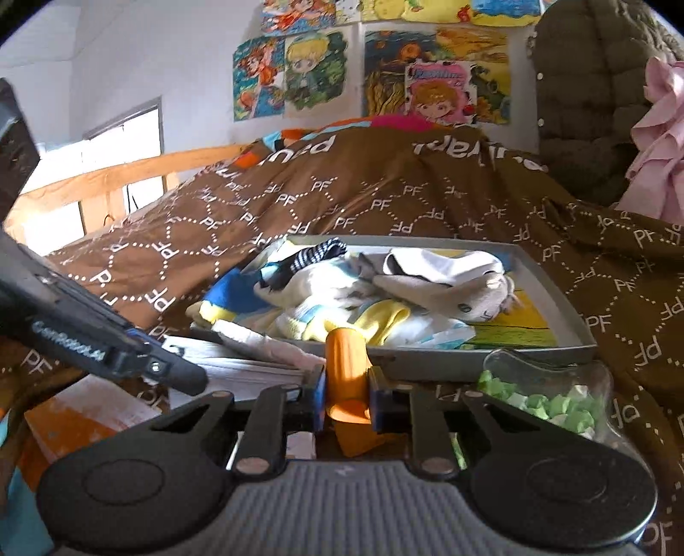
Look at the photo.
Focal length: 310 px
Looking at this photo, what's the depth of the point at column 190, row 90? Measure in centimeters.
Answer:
111.3 cm.
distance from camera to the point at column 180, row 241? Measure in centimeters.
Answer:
41.5 cm.
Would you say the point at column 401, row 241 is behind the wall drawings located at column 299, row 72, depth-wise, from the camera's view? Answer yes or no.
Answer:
No.
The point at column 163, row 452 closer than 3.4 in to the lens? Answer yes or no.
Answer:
Yes.
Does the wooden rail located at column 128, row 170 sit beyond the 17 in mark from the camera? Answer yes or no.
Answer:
Yes.
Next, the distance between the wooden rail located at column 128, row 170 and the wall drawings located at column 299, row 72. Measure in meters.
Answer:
0.779 m.
